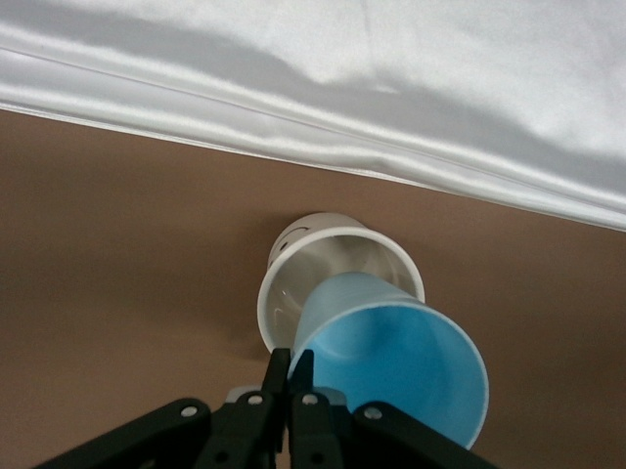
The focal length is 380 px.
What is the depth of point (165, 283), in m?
0.282
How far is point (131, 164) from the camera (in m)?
0.262
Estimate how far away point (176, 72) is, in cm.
24.5
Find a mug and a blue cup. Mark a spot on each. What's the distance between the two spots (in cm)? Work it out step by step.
Mug: at (337, 250), depth: about 28.5 cm
Blue cup: at (411, 356), depth: about 19.8 cm
Gap in the image plane: about 6.2 cm
Depth gap = 28.5 - 19.8 = 8.7 cm
Total distance = sqrt(gap in the image plane^2 + depth gap^2) = sqrt(6.2^2 + 8.7^2) = 10.7 cm
